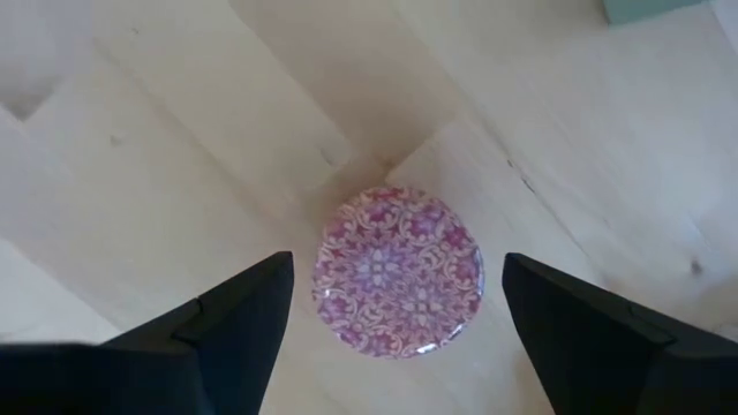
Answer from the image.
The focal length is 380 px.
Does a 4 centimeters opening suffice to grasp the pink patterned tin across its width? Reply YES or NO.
NO
